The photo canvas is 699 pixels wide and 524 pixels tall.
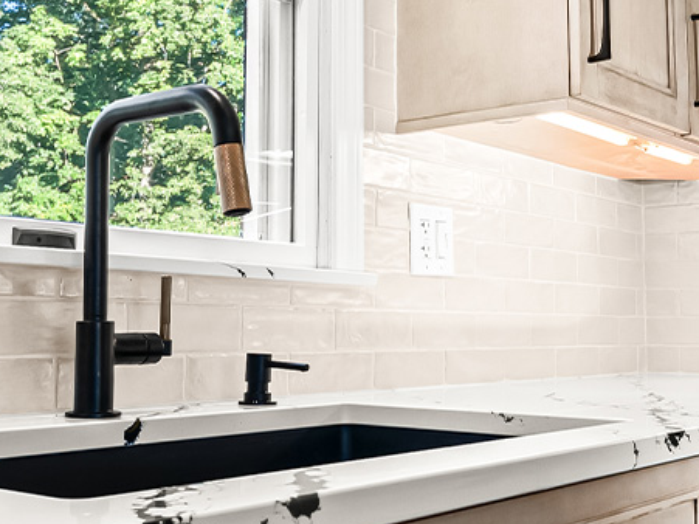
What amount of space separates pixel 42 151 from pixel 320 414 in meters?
0.53

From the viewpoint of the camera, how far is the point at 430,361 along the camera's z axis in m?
1.96

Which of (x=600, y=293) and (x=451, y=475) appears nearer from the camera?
(x=451, y=475)

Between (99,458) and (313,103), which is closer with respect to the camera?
(99,458)

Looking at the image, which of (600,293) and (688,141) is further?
(600,293)

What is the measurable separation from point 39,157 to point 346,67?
2.00 feet

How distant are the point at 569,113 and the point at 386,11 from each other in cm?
42

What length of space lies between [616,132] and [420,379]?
59 centimetres

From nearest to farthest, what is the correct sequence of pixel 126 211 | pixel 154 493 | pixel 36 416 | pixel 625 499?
pixel 154 493 < pixel 625 499 < pixel 36 416 < pixel 126 211

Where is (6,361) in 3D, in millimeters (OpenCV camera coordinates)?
(-416, 121, 1320)

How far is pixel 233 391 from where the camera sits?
160 centimetres

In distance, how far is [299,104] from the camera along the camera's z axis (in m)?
1.84

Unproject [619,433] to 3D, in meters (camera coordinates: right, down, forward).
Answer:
(0.29, 0.18, 1.13)

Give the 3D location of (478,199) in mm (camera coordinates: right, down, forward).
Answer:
(258, -125, 2101)

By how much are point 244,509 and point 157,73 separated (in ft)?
3.53

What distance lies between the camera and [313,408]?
5.03ft

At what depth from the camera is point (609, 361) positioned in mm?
2526

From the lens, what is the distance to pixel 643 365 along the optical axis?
2.68m

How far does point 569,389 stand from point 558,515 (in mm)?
955

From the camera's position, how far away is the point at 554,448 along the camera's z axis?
99 centimetres

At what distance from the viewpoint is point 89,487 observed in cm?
124

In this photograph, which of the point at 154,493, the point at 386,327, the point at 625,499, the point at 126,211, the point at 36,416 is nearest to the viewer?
the point at 154,493

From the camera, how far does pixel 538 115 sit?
1.79 meters
